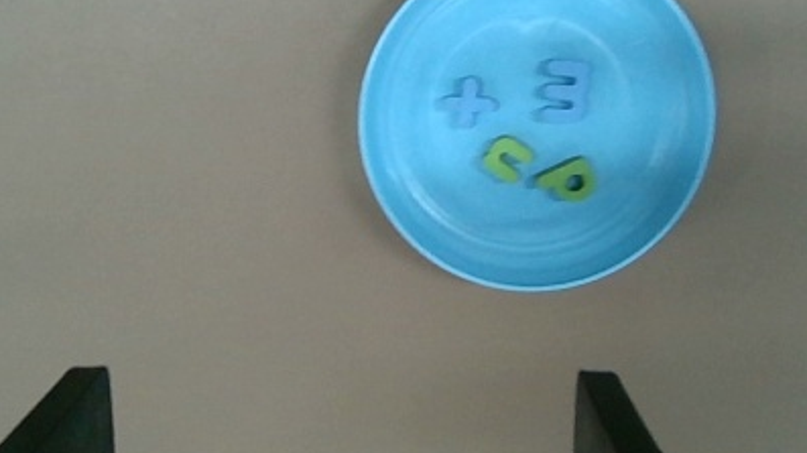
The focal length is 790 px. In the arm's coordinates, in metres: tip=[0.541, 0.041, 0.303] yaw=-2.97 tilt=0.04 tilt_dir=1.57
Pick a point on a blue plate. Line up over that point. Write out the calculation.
Blue plate: at (537, 100)
Where the gripper would land: (378, 163)
Gap right in the picture ≈ 0.094 m
Gap up in the picture ≈ 0.031 m
Picture right, in the arm's axes = (cos(yaw), sin(yaw)) = (cos(-2.97), sin(-2.97)) = (-0.985, -0.171)
Picture up, in the arm's axes = (-sin(yaw), cos(yaw)) = (0.171, -0.985)
Move = gap right * picture right + gap up * picture up = 0.094 * (-0.985, -0.171) + 0.031 * (0.171, -0.985) = (-0.087, -0.047) m
New position = tip + move = (0.541, 0.041) + (-0.087, -0.047) = (0.454, -0.006) m
Length of the move = sqrt((-0.087)^2 + (-0.047)^2) = 0.099 m
Lined up before moving (within 0.02 m)? 0.099 >= 0.02, so no
